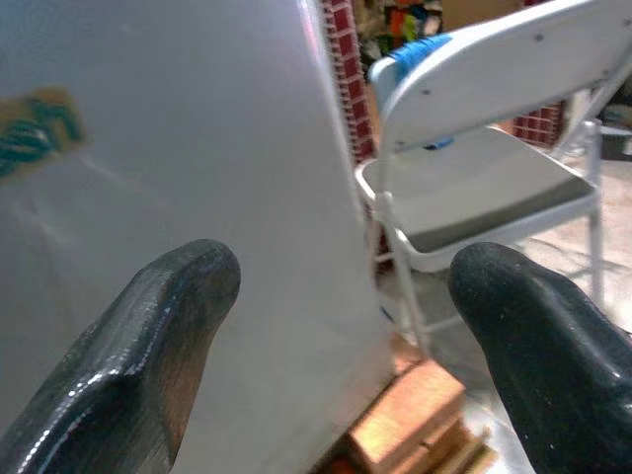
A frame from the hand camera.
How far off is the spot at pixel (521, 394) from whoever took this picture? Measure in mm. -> 75mm
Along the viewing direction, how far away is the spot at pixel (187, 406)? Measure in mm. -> 77mm
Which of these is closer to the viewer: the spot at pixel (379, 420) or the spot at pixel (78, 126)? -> the spot at pixel (78, 126)
